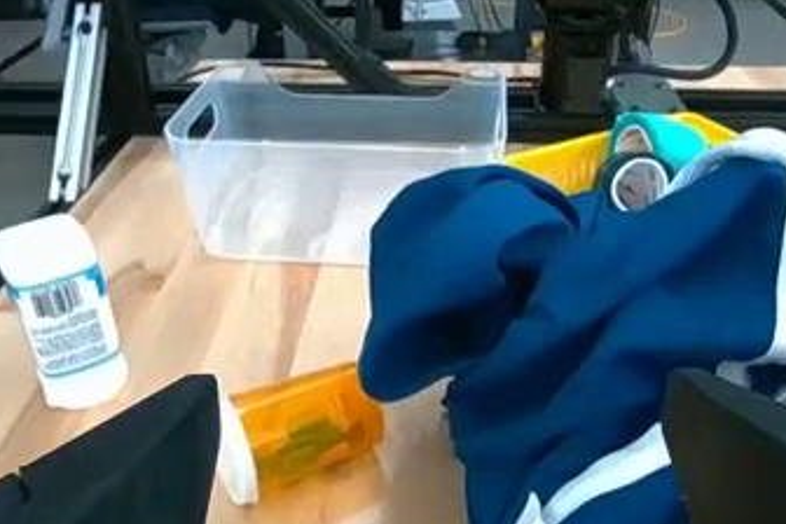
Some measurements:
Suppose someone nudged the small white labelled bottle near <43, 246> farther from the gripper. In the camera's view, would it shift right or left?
Left
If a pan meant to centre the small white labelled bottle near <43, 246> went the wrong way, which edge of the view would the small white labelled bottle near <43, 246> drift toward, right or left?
Left
